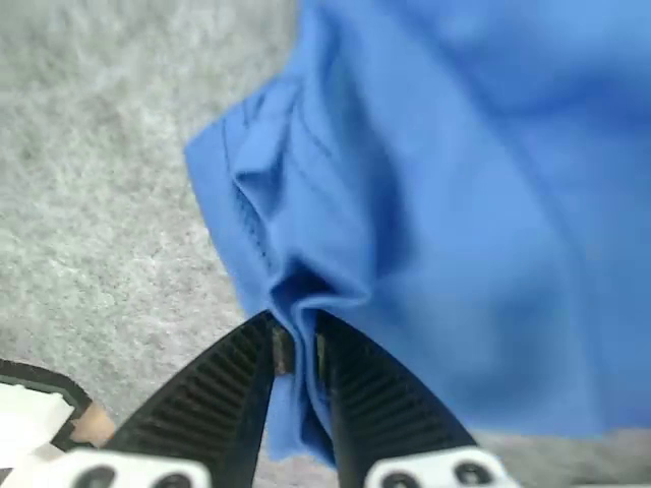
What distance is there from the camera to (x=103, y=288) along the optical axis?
0.155 m

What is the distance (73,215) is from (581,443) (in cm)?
18.7

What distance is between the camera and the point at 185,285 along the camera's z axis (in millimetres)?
149

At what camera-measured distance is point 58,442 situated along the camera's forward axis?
193mm

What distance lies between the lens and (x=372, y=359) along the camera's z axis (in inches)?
4.19

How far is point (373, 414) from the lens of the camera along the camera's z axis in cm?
9.0

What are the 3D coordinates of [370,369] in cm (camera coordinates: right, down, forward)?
(1.1, 2.9, 10.3)

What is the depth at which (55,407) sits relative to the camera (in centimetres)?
18.8

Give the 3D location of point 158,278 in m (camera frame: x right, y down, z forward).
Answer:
(-0.052, 0.013, 0.149)

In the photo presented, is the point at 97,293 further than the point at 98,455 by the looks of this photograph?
Yes

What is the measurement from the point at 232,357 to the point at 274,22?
0.075 metres

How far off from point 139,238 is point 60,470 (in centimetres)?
8.0

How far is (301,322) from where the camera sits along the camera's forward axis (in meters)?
0.120

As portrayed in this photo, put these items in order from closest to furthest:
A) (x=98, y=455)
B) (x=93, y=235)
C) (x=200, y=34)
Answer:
(x=98, y=455) < (x=200, y=34) < (x=93, y=235)

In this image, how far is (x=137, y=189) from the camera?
0.428ft

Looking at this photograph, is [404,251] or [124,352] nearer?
[404,251]

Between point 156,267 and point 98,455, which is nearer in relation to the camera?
point 98,455

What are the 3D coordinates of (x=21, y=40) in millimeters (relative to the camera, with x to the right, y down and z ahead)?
(-72, -48, 111)

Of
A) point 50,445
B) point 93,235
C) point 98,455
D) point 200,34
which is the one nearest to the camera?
point 98,455

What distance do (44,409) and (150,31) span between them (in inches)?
6.23

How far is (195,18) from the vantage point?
10.3 cm

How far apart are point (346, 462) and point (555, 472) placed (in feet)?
0.452
